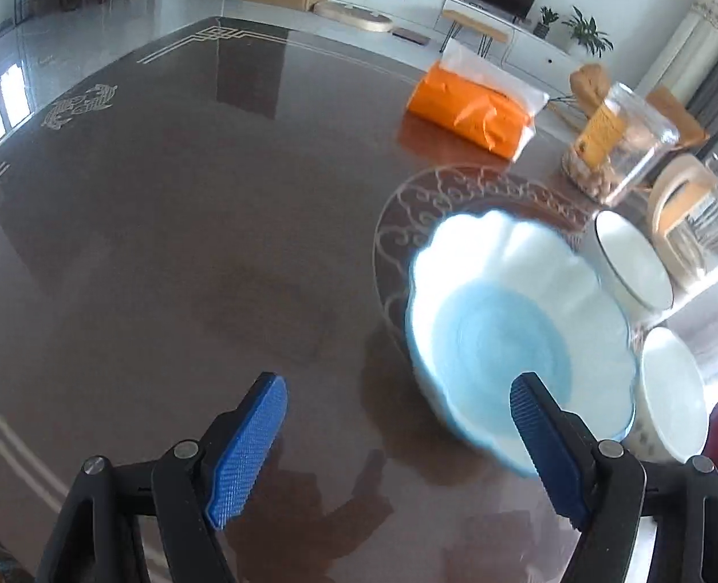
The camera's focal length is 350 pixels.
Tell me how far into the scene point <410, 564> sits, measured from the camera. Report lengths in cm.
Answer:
14.7 centimetres.
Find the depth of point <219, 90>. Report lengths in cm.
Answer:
32.7 centimetres.
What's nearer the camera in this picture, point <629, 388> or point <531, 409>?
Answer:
Point <531, 409>.
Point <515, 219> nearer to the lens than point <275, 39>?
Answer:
Yes.
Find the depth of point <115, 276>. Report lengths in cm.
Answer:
19.5 centimetres.
